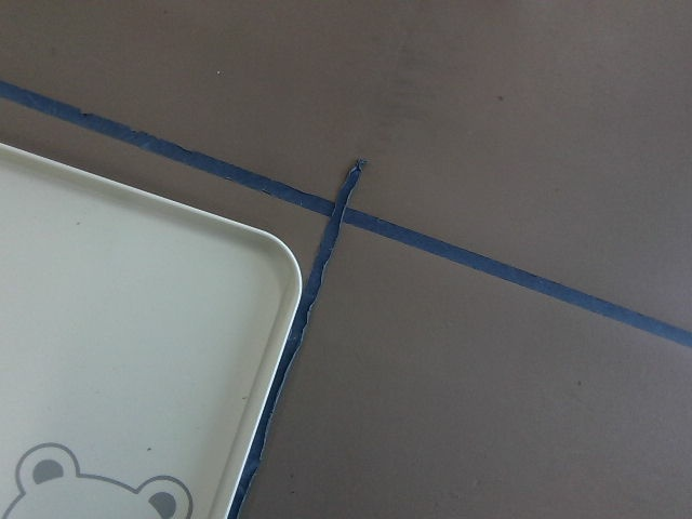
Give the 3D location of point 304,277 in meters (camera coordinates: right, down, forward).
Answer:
(-0.027, 0.009, 0.317)

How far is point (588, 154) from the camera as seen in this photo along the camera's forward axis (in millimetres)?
346

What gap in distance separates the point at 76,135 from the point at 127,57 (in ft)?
0.188

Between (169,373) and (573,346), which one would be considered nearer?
(169,373)

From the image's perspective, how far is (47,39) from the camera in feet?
0.999

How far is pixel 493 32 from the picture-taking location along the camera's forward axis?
0.341 m

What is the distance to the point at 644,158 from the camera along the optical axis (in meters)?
0.352

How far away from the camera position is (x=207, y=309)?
1.006 feet

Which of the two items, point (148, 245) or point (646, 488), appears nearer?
point (148, 245)

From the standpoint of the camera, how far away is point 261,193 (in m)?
0.317

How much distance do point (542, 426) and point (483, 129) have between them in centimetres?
20.2

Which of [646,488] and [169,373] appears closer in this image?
[169,373]

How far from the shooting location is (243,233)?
30.7 cm

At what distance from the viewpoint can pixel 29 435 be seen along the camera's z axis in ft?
0.955

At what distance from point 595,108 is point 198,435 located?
1.112 ft

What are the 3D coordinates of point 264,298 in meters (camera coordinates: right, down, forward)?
(-0.051, 0.023, 0.311)

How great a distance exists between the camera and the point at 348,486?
12.42 inches

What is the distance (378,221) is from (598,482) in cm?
22.9

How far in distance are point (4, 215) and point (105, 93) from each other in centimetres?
9.4

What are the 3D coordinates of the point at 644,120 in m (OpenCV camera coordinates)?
(0.210, -0.100, 0.353)

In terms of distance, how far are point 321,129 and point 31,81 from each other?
17.7 cm
